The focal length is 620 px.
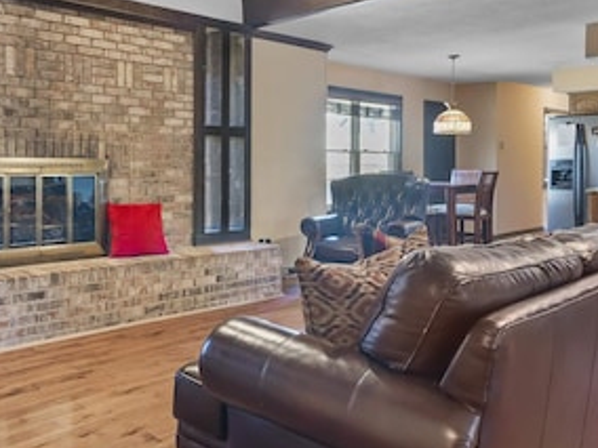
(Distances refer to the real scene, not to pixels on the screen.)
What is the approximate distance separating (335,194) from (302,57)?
142 cm

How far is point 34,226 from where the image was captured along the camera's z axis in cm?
416

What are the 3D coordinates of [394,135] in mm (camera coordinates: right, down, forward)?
(1307, -1256, 8723)

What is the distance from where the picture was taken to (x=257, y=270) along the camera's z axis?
525 cm

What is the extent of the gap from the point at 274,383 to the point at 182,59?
3895 mm

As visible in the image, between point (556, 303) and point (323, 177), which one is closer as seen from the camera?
point (556, 303)

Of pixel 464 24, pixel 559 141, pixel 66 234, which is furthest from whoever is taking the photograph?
pixel 559 141

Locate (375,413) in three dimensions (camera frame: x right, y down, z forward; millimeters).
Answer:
(175, 444, 1503)

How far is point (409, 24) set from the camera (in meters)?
5.52

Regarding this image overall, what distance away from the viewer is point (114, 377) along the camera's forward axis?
3276 mm

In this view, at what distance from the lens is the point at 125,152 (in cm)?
466

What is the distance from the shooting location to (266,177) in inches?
228

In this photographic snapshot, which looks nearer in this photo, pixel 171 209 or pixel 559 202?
pixel 171 209

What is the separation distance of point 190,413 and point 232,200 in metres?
3.56

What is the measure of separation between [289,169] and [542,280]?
4.41 meters

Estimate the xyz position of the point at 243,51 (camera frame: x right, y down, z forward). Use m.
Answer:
(-0.52, -1.57, 5.48)

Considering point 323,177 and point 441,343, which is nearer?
point 441,343

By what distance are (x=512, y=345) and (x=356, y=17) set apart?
4297 mm

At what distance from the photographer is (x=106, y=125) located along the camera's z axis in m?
4.52

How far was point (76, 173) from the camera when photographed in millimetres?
4348

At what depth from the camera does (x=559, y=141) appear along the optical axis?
8324 mm

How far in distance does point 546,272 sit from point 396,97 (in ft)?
23.5

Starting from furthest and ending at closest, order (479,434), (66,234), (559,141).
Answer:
1. (559,141)
2. (66,234)
3. (479,434)
